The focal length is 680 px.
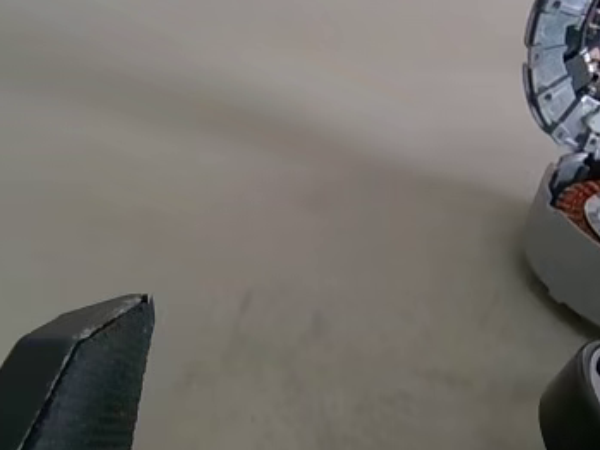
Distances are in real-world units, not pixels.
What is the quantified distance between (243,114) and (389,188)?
0.251 ft

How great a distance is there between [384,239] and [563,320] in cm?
6.5

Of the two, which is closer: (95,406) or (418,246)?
(95,406)

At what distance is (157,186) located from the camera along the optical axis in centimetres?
23.8

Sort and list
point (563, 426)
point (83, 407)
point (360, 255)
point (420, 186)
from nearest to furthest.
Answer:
point (83, 407) < point (563, 426) < point (360, 255) < point (420, 186)

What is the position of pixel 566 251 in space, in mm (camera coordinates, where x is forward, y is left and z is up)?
(206, -82, -8)

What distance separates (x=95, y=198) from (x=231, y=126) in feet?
0.268

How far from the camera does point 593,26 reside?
22.8cm

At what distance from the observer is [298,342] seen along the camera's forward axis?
184mm

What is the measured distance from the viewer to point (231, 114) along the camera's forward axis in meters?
0.299

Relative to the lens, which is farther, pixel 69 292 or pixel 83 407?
pixel 69 292

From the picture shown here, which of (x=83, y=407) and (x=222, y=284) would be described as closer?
(x=83, y=407)

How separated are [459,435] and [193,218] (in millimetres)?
111

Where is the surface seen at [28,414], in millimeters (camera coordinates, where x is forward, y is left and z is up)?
(66, 27, -19)

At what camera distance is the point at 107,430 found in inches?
3.31

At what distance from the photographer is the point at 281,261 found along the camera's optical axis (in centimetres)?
21.4

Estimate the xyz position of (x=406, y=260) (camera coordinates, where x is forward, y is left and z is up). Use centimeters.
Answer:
(22.8, -3.6, -1.2)

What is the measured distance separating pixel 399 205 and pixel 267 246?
0.209ft

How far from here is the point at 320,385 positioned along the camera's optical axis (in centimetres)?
17.3

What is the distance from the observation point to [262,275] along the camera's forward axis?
206mm

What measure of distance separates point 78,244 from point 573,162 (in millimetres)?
176

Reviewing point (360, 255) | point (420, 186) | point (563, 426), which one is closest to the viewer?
point (563, 426)

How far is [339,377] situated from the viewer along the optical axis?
176 millimetres
